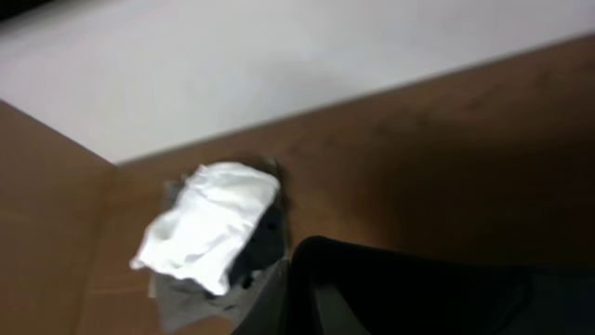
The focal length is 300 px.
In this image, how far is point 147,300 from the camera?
2.066 feet

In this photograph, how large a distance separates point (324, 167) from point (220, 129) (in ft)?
0.971

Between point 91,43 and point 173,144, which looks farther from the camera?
point 173,144

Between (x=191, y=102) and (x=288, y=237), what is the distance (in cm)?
36.9

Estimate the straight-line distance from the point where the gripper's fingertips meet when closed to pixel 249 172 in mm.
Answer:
469

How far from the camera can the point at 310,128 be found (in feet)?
2.332

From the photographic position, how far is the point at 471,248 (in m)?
0.504

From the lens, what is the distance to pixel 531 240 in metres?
0.485

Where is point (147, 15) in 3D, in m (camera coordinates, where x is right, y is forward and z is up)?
(-0.252, 0.496, 0.253)

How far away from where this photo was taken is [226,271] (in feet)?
1.603

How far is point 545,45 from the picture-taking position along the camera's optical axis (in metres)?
0.636

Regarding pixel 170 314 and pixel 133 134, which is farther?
pixel 133 134

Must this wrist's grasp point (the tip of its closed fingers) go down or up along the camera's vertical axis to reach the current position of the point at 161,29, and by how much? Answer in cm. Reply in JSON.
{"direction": "up", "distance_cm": 27.4}

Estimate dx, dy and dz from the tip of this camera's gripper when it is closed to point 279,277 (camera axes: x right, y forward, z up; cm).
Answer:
(-0.4, -1.8, 0.5)

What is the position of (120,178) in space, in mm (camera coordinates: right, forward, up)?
(-488, 817, -28)

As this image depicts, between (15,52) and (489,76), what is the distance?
0.914 m

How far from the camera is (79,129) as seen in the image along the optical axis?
0.713 meters

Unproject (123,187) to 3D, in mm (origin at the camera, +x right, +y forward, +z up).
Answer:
(-469, 797, -52)

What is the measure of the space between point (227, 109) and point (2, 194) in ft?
1.537

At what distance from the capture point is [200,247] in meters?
0.497

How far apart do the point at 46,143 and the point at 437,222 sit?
855 mm

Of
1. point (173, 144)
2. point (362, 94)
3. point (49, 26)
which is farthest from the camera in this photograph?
point (173, 144)

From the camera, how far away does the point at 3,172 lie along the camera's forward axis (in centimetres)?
59.3

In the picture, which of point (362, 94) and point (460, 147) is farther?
point (362, 94)

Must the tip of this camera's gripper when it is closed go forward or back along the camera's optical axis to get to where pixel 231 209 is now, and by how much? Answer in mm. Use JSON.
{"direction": "forward", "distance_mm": 421}

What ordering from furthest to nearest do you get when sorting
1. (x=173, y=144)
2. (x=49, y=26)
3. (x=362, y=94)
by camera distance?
(x=173, y=144)
(x=362, y=94)
(x=49, y=26)

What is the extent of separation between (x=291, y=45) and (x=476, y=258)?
49.8 cm
